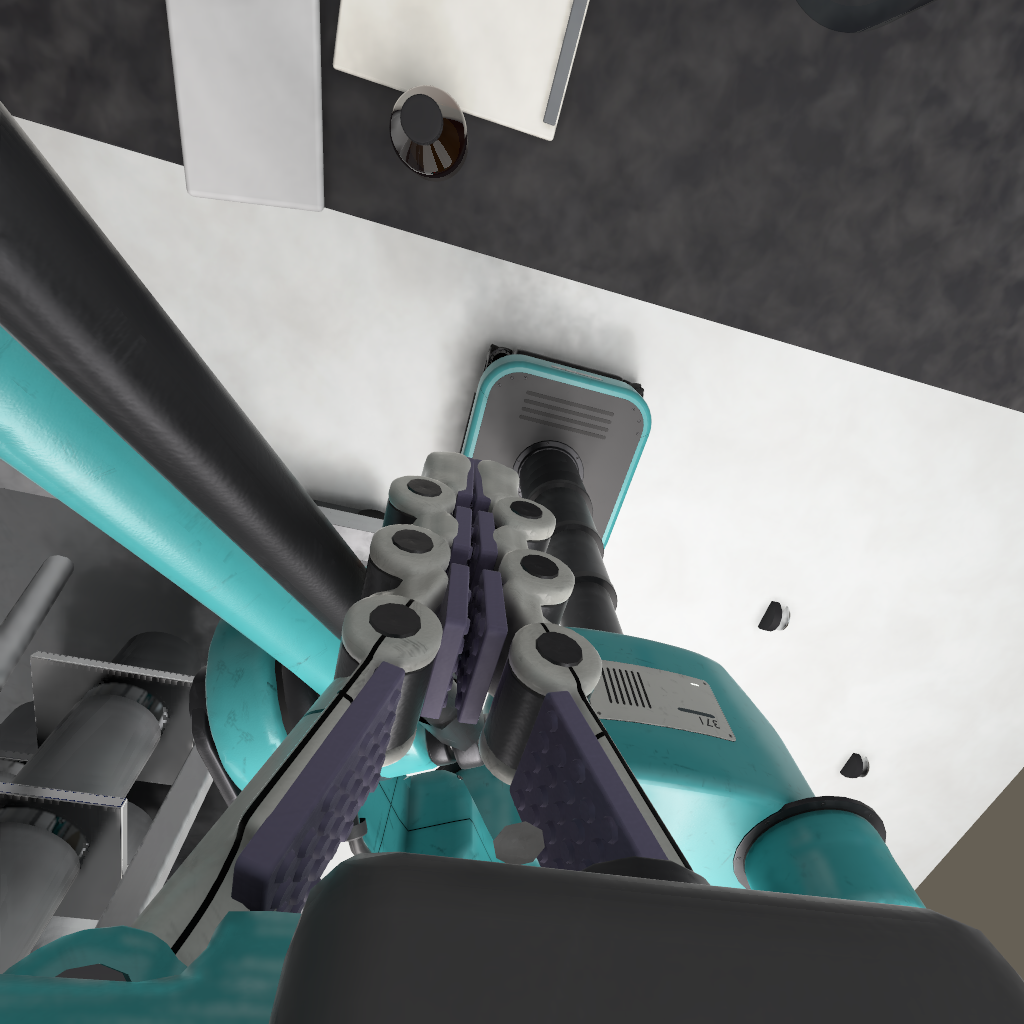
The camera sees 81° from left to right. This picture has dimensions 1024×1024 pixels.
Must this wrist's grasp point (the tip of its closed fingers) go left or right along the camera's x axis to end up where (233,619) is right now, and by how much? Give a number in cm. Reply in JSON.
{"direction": "left", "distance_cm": 7.3}

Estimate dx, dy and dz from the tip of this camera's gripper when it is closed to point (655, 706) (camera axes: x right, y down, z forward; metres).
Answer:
(0.181, 0.226, 0.551)

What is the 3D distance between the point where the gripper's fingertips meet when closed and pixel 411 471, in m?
1.744

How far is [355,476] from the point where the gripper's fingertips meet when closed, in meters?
1.779

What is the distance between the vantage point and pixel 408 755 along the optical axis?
24.8 cm

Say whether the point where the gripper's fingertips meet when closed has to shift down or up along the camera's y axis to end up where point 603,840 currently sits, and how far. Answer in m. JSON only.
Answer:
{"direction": "down", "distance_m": 0.037}

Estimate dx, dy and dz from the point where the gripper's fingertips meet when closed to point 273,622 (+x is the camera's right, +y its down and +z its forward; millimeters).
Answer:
(-64, 33, 41)

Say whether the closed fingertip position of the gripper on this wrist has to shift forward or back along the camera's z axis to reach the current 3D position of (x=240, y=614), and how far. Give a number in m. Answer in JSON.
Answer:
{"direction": "forward", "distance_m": 0.031}

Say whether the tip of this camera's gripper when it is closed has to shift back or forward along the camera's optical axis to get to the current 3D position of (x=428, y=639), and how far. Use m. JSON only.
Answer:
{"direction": "back", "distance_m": 0.061}

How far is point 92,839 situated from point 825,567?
2.200 meters

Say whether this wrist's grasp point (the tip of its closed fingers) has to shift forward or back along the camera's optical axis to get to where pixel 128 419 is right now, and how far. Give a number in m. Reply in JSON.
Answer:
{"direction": "back", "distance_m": 0.074}

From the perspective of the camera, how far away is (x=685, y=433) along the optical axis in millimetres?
1854

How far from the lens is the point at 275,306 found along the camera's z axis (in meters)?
1.629

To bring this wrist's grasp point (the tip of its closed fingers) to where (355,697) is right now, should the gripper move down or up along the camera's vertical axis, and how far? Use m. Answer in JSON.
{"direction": "down", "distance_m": 0.021}

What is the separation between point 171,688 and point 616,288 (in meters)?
1.410

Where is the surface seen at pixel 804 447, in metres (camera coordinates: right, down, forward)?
(0.932, -0.206, 1.896)

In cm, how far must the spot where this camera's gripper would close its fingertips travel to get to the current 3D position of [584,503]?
121.5

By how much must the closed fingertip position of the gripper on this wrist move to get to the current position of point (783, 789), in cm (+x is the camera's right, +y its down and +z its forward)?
(31.1, 30.3, 50.6)

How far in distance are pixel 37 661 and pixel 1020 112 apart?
2069mm

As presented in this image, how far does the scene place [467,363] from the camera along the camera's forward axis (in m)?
1.724
